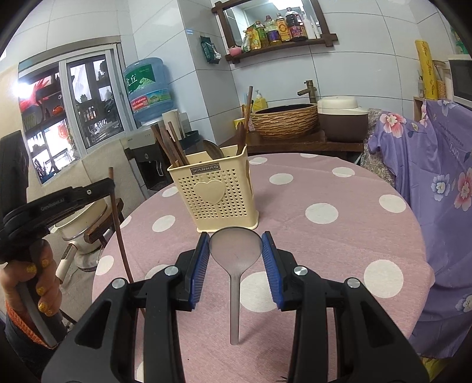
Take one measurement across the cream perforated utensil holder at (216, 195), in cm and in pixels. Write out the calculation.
Physical size ~ 13.3 cm
Opposite edges: (182, 197), (251, 185)
Size in the image = sqrt((251 - 182)**2 + (197 - 185)**2) = 70 px
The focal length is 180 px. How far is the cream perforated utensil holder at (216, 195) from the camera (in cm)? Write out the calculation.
Distance = focal length * physical size / size in the image = 180 * 13.3 / 70 = 34.2 cm
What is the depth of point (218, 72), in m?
1.010
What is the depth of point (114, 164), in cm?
95.1
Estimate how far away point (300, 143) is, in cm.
75.0
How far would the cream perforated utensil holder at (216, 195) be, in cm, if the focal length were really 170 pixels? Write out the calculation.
Distance = focal length * physical size / size in the image = 170 * 13.3 / 70 = 32.3 cm
